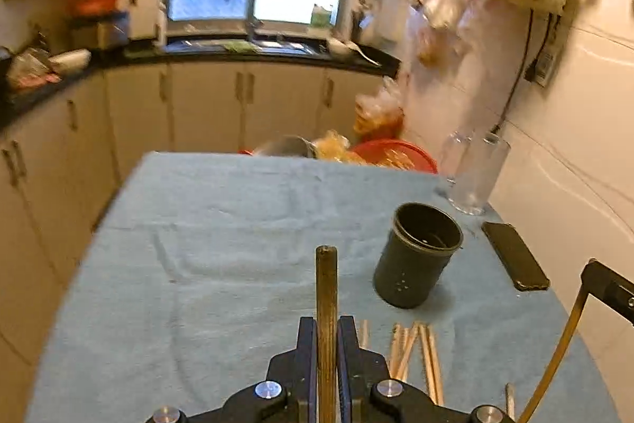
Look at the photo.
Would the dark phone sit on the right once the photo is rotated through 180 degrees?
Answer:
no
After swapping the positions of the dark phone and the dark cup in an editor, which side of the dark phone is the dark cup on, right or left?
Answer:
right
